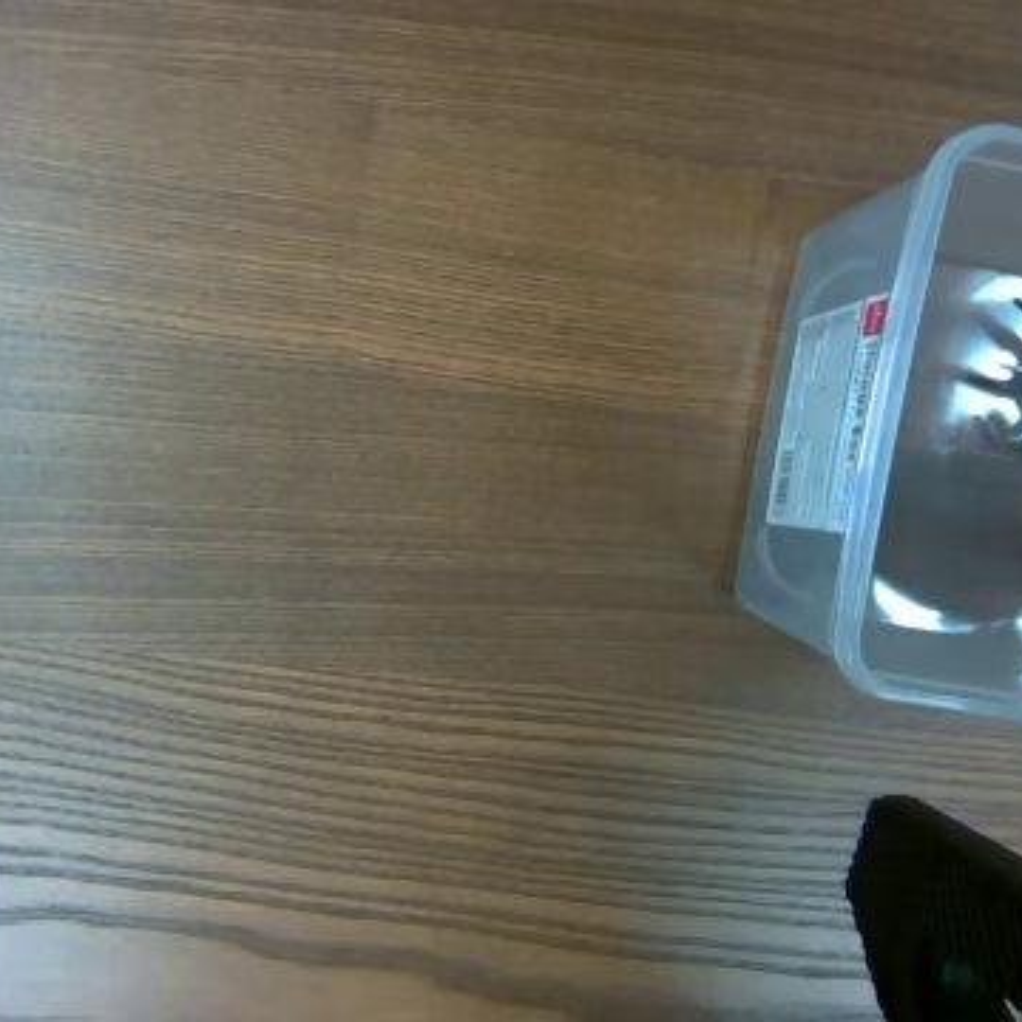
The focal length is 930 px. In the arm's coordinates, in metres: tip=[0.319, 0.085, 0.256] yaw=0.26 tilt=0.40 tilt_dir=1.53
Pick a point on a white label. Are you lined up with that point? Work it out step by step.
White label: at (841, 336)
Spot straight below the gripper: (337, 547)
Gap right in the image ≈ 0.179 m
Gap up in the image ≈ 0.082 m
Image right, in the arm's axes = (cos(yaw), sin(yaw)) = (cos(0.26), sin(0.26)) = (0.966, 0.257)
Image up, in the arm's axes = (-sin(yaw), cos(yaw)) = (-0.257, 0.966)
Move = gap right × image right + gap up × image up = 0.179 × (0.966, 0.257) + 0.082 × (-0.257, 0.966) = (0.152, 0.125) m
New position = tip + move = (0.319, 0.085) + (0.152, 0.125) = (0.471, 0.210) m
Length of the move = √(0.152² + 0.125²) = 0.197 m
Lined up (within 0.02 m)? 0.197 ≥ 0.02, so no
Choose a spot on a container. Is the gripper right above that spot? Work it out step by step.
Container: at (929, 563)
Spot straight below the gripper: (337, 547)
Gap right in the image ≈ 0.258 m
Gap up in the image ≈ -0.008 m
Image right, in the arm's axes = (cos(yaw), sin(yaw)) = (cos(0.26), sin(0.26)) = (0.966, 0.257)
Image up, in the arm's axes = (-sin(yaw), cos(yaw)) = (-0.257, 0.966)
Move = gap right × image right + gap up × image up = 0.258 × (0.966, 0.257) + (-0.008) × (-0.257, 0.966) = (0.251, 0.059) m
New position = tip + move = (0.319, 0.085) + (0.251, 0.059) = (0.570, 0.144) m
Length of the move = √(0.251² + 0.059²) = 0.258 m
Lined up (within 0.02 m)? 0.258 ≥ 0.02, so no
